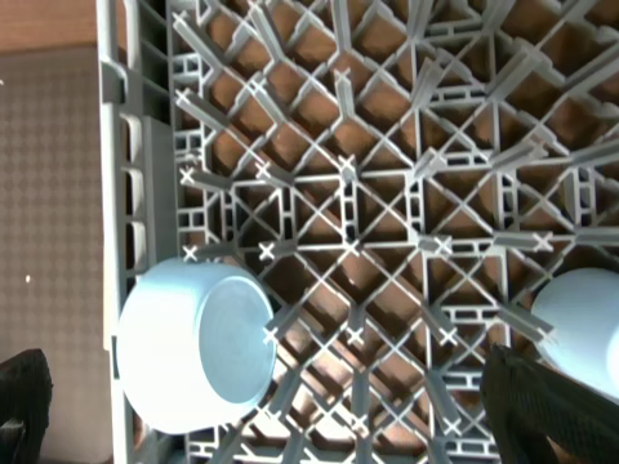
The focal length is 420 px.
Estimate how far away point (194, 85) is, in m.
0.366
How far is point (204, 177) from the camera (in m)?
0.294
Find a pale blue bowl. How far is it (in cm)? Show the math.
Pixel: (197, 340)
Edge pixels: (190, 262), (200, 429)
Span in the image = √((200 - 190)² + (429 - 262)²) = 167 px
Physical span ≈ 10.2 cm
Depth = focal length · physical span / span in the image = 420 · 10.2 / 167 = 25.7 cm
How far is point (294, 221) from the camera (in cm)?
33.7
